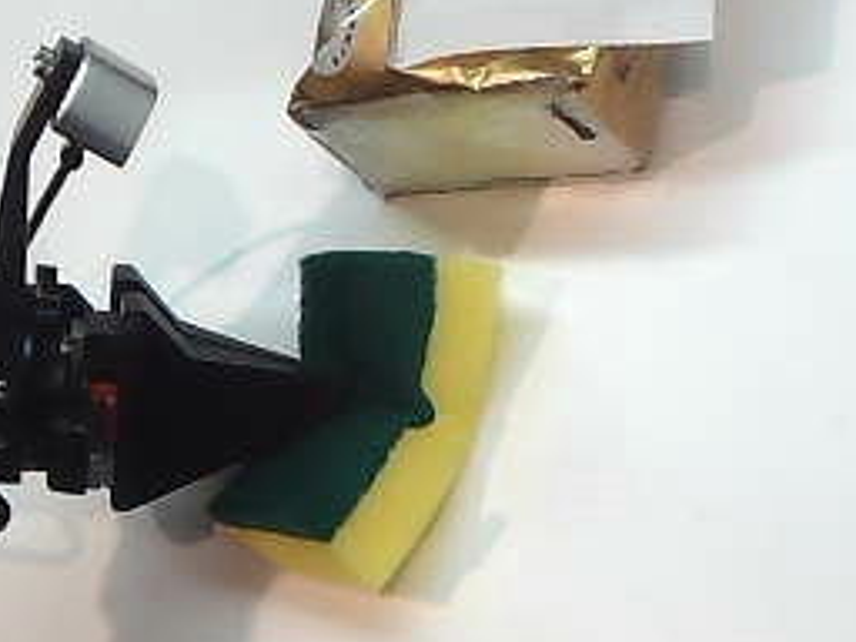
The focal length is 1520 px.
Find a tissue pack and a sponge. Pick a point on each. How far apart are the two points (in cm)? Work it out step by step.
Tissue pack: at (493, 115), depth: about 42.0 cm
Sponge: at (336, 506), depth: about 44.5 cm
Difference across the image: about 11.5 cm
Depth difference = 44.5 - 42.0 = 2.5 cm
Total distance = sqrt(difference across the image^2 + depth difference^2) = sqrt(11.5^2 + 2.5^2) = 11.8 cm
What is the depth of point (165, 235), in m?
0.568
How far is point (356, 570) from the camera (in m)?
0.441
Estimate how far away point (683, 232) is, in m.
0.419
